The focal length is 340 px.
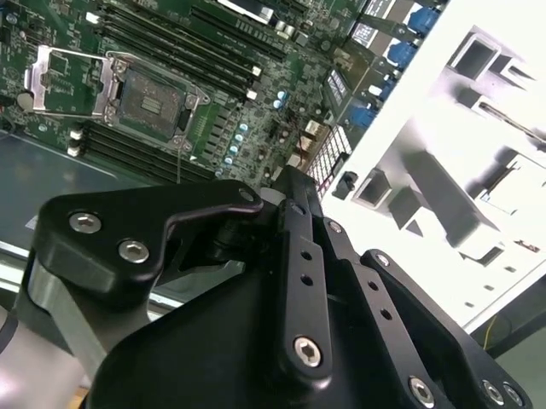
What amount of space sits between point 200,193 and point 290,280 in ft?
0.130

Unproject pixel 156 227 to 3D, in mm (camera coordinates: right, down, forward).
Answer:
(-28, 6, 81)

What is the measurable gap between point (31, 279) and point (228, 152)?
295 mm

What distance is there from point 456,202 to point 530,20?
0.181m

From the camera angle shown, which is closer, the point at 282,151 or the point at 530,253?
the point at 282,151

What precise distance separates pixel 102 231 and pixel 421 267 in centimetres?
46.6

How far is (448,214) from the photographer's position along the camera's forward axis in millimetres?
287

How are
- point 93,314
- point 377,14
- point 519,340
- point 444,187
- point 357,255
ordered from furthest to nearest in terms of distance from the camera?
point 519,340 → point 444,187 → point 377,14 → point 357,255 → point 93,314

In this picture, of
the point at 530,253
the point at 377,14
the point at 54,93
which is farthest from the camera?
the point at 530,253

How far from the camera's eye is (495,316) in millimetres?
1687

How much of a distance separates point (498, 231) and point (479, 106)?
13.4 centimetres

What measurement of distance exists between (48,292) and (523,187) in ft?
1.447

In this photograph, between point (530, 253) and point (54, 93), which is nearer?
point (54, 93)

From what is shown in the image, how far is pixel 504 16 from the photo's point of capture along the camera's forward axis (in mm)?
300

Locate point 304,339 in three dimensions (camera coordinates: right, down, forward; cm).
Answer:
(0.7, 2.7, 6.6)

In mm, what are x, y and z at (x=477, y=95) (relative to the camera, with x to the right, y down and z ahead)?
(193, -101, 314)

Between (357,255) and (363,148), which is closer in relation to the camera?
(357,255)

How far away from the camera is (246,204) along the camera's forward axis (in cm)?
10.7

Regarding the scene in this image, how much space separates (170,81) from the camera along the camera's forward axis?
32.3cm

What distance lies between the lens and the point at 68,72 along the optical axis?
0.323 metres

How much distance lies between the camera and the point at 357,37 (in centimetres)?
29.7

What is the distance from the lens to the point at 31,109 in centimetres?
33.8

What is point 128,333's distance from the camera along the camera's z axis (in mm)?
66
